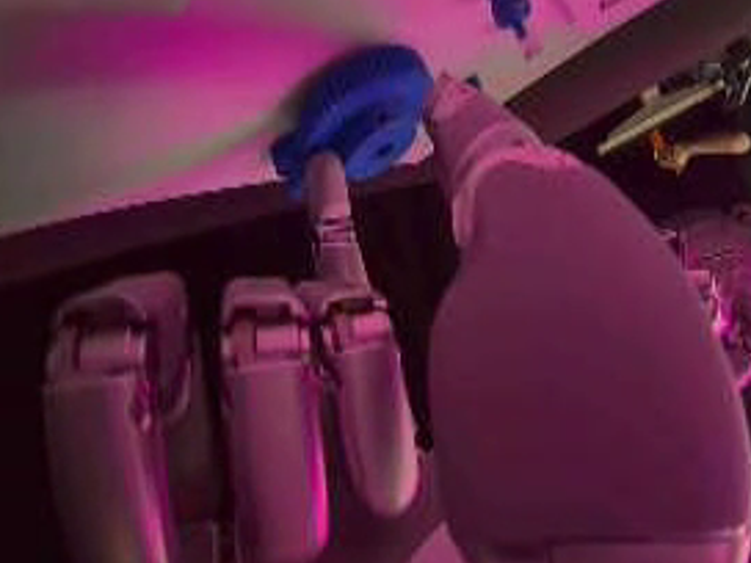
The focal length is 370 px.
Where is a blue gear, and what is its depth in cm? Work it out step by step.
Pixel: (365, 106)
Edges: (290, 187), (419, 58)
Size in pixels = √((419 − 290)² + (187 − 58)²) = 182 px
Actual size ≈ 7.5 cm
Distance from the camera = focal length × actual size / size in pixels = 370 × 7.5 / 182 = 15.2 cm
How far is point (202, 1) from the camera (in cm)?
7.3
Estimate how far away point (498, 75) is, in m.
0.215
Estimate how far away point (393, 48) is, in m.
0.133
